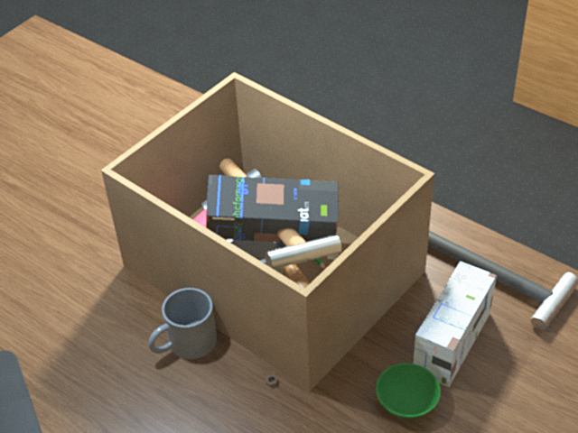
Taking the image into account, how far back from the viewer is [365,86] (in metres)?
3.448

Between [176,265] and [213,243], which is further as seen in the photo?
[176,265]

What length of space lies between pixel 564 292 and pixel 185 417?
0.616m

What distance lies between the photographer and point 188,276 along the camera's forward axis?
5.041 ft

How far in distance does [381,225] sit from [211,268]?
0.839 ft

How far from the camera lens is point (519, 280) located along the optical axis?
1.592 m

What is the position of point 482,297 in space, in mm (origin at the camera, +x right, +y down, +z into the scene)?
(286, 119, 1486)

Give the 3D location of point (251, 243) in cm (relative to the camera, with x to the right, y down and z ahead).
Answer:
(-6.0, 4.3, 161.8)

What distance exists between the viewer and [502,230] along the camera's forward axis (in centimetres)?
295.4

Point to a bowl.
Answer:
[407,391]

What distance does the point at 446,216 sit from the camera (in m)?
1.730

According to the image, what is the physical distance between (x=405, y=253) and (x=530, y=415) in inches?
11.81

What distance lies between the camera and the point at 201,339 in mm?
1515

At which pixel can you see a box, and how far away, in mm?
[271,207], 1485 mm

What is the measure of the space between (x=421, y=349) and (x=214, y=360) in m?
0.316

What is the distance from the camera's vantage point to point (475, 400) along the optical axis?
4.823ft

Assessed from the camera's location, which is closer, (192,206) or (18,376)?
(18,376)

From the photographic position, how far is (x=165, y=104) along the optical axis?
1.972m
